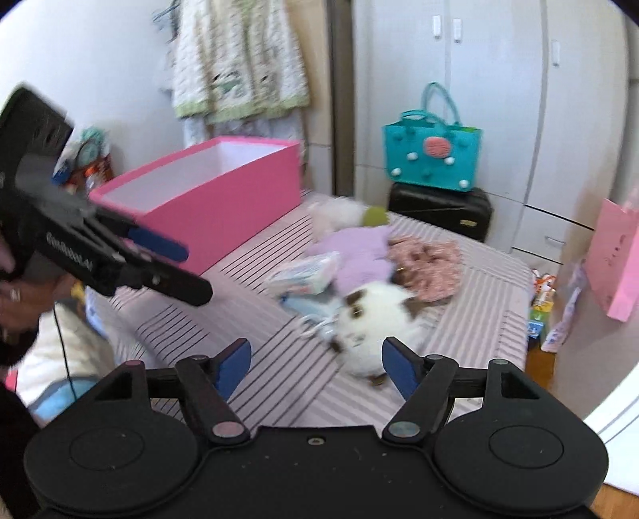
Q: the depth at the surface at [403, 84]? (Unit: centimetres) Number only.
A: 87.2
Q: Report the depth value at the white-and-brown plush at [375, 319]. (Unit: centimetres) Number only.
A: 20.5
Q: What depth does the camera see the surface at [199, 201] at? (Unit: centimetres) Number only.
A: 31.9
Q: depth from camera for the surface at [217, 114]
(Unit: centimetres) Number only.
A: 93.4
Q: Which is nearest the camera out of the surface at [296, 326] and the surface at [443, 395]?
A: surface at [443, 395]
Q: What's the z-distance of the surface at [348, 157] from the camera? (Unit: centimetres) Number only.
A: 129.5
Q: How far away from the viewer does the surface at [552, 381] sit? (Unit: centimetres) Number only.
A: 84.1
